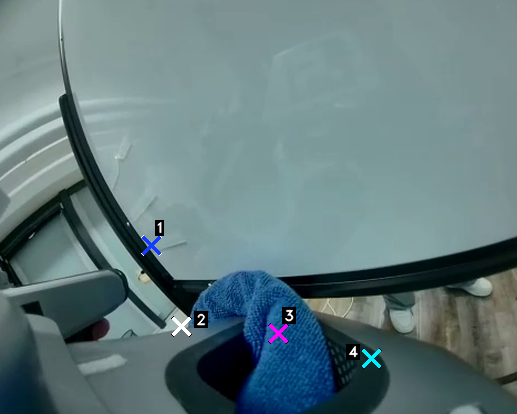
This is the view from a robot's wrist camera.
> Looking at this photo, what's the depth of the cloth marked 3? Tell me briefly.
The cloth marked 3 is at a depth of 51 millimetres.
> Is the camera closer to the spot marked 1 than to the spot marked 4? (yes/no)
No.
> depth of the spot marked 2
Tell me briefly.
The estimated depth of the spot marked 2 from the camera is 1328 millimetres.
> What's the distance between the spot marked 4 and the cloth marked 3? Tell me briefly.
distance from the spot marked 4 to the cloth marked 3 is roughly 34 millimetres
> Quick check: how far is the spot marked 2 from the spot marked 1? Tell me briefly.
The spot marked 2 and the spot marked 1 are 1685 millimetres apart.
